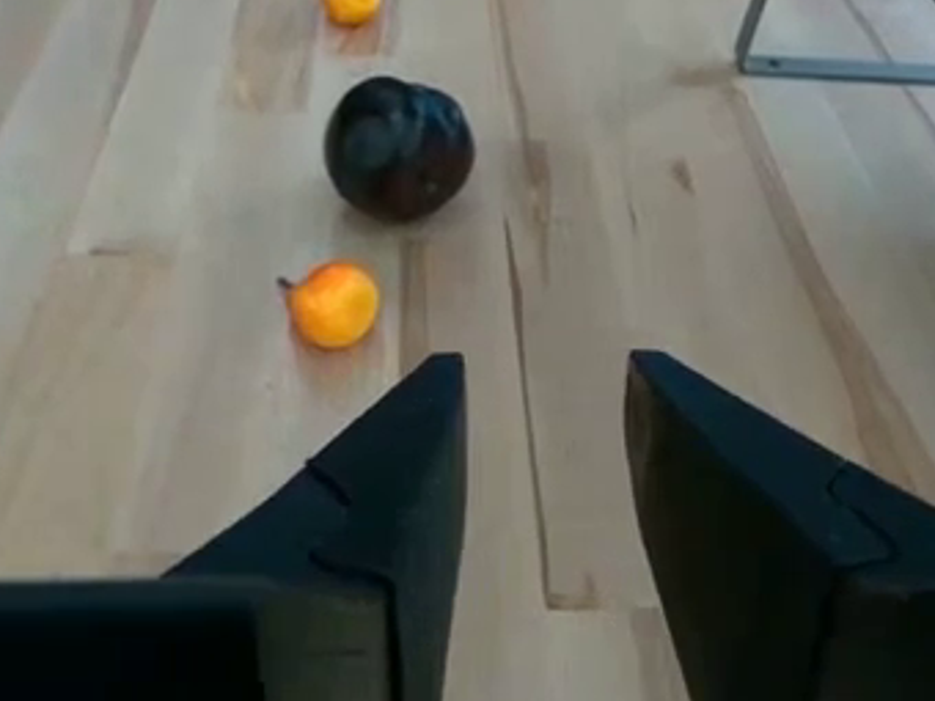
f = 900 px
Would moving right or moving left take the gripper away from the dark ball?
right

moving the gripper 6 inches forward: do the fingertips end up past the small orange fruit @ <334, 298>? True or false?
false

Would the gripper's fingertips be short of the dark ball after a 14 inches push forward? True or false?
false

Right or left — which way should the gripper go to back away from the small orange fruit @ <334, 298>?
right

Up or down: where is the dark ball in the image relative to the small orange fruit @ <334, 298>?
up

